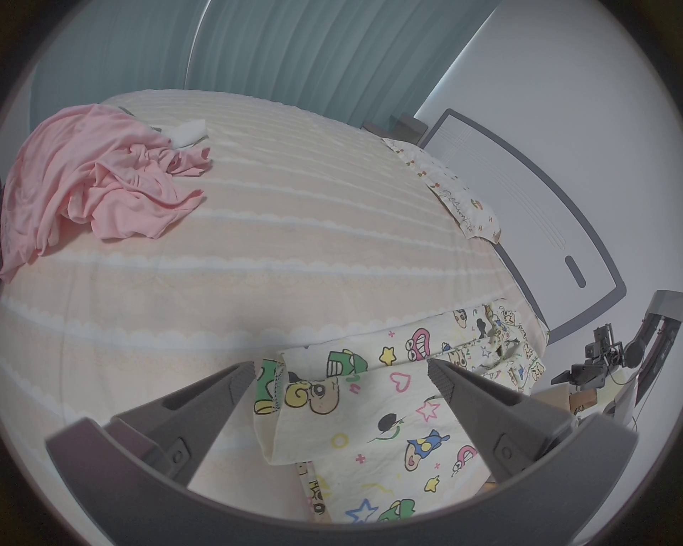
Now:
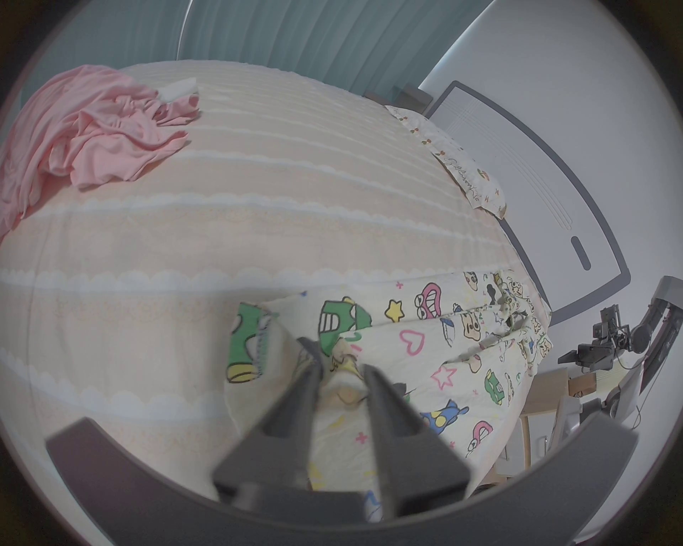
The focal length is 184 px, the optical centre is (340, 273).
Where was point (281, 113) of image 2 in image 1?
[285, 161]
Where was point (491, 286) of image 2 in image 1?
[480, 320]
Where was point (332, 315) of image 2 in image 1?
[336, 362]
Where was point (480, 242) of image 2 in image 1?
[473, 274]
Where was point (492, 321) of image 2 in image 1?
[479, 356]
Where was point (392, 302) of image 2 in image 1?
[385, 349]
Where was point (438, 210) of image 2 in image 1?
[431, 250]
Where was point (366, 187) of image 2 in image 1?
[364, 238]
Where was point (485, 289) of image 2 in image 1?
[474, 324]
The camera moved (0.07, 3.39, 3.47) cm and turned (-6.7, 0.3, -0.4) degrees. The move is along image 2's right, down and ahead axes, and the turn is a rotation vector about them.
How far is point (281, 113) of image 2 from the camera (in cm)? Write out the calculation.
Match in image 1: (285, 161)
Lens distortion: too large to triangulate
Estimated depth: about 27.4 cm
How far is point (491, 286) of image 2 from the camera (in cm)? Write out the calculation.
Match in image 1: (480, 320)
Lens distortion: too large to triangulate
Estimated depth: about 26.9 cm
